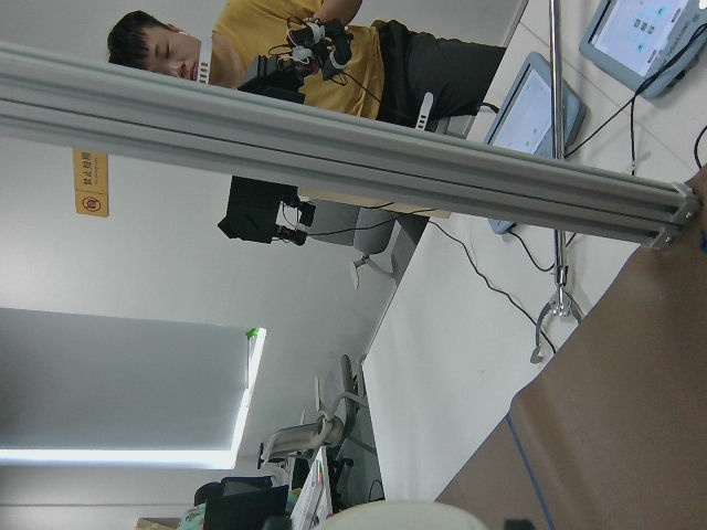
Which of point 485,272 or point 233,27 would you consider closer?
point 485,272

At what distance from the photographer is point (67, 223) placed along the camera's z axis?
2.643 meters

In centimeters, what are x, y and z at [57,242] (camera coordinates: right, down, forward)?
(-157.6, -11.1, 270.8)

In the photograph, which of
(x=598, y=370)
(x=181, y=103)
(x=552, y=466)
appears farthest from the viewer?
(x=552, y=466)

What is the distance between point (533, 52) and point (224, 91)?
30.20 inches

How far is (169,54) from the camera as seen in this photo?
1.344 metres

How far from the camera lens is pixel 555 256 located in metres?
0.854

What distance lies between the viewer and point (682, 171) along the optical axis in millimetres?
672

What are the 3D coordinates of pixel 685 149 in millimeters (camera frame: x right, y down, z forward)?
(435, -150, 670)

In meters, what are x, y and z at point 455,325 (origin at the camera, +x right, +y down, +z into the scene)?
(0.238, 0.146, 1.205)

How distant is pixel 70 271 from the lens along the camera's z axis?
112.00 inches

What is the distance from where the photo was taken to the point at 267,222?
1230 millimetres

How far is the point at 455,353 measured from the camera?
1.189 meters

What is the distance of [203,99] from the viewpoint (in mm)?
376

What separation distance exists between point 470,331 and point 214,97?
0.886m

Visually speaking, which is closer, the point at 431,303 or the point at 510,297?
the point at 510,297

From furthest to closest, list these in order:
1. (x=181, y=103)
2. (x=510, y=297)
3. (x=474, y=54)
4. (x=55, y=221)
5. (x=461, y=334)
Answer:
1. (x=55, y=221)
2. (x=474, y=54)
3. (x=461, y=334)
4. (x=510, y=297)
5. (x=181, y=103)

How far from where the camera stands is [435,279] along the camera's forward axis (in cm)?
133.5

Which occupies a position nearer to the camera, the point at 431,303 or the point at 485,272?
the point at 485,272

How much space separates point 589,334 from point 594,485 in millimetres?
183

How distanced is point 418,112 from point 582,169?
1.062 meters

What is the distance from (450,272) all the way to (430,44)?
0.641 metres

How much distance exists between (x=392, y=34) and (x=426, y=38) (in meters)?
0.110
